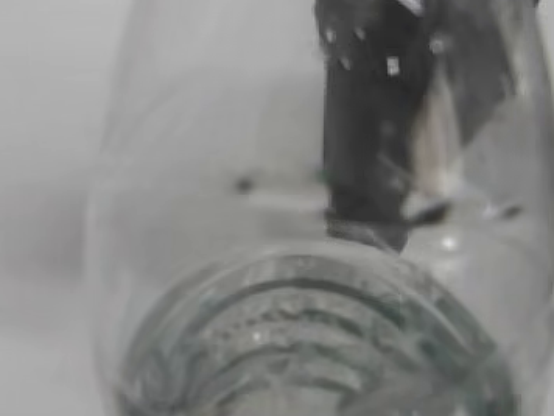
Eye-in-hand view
Which is the more faraway one, pixel (7, 356) or pixel (56, 229)? Answer in JSON. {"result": "pixel (56, 229)"}
I'm trying to figure out if pixel (58, 279) or pixel (101, 53) is closer to the camera. Which? Answer in JSON. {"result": "pixel (58, 279)"}
Which sits closer to the camera, pixel (92, 399) or pixel (98, 44), in this frame? Answer in JSON. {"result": "pixel (92, 399)"}
Give me the depth of pixel (11, 141). Use centimetres. A rough figure will do. Answer in JSON. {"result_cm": 32}
